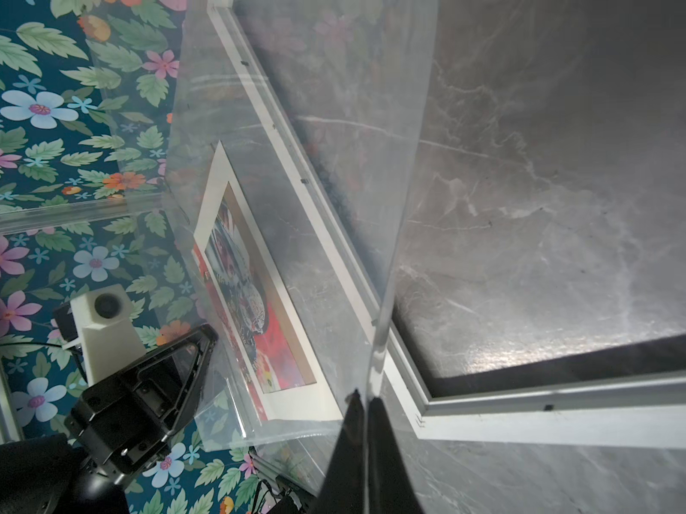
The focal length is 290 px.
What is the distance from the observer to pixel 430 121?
0.179 metres

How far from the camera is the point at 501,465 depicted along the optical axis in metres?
0.209

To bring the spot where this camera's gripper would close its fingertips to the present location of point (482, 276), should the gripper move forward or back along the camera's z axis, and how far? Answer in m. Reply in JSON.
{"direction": "forward", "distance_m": 0.085}

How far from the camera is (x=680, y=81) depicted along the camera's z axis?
0.321 ft

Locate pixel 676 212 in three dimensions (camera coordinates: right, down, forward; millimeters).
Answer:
(137, -17, 108)

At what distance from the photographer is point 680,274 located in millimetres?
112

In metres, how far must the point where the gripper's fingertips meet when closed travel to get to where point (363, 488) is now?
0.028

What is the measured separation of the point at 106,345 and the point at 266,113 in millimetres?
241

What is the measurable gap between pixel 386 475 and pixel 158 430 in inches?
9.66

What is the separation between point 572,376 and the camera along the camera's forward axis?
155mm

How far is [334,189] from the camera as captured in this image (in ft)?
0.867

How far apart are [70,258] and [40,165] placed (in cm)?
25.1

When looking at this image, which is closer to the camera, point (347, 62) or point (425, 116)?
point (425, 116)

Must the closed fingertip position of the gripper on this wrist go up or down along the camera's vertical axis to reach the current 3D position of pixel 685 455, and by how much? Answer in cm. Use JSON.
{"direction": "down", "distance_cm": 4.1}

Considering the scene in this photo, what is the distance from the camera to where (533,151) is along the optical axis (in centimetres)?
14.1

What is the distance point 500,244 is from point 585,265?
4.2 centimetres

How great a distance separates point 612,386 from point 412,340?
133mm

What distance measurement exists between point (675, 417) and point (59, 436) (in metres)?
0.420

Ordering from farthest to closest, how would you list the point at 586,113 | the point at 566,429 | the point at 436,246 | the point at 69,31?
1. the point at 69,31
2. the point at 436,246
3. the point at 566,429
4. the point at 586,113

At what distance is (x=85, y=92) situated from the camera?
1.692ft

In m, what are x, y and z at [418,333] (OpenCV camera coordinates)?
(0.064, 0.059, 0.236)

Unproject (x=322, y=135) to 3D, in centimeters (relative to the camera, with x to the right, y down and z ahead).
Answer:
(-1.7, -10.3, 25.9)

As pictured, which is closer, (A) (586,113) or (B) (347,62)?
(A) (586,113)

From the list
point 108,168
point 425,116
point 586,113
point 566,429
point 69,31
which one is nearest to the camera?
point 586,113

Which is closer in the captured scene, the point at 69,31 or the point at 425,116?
the point at 425,116

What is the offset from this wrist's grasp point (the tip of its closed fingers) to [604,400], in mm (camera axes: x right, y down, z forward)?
(117, 16, 33)

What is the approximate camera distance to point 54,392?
2.331 ft
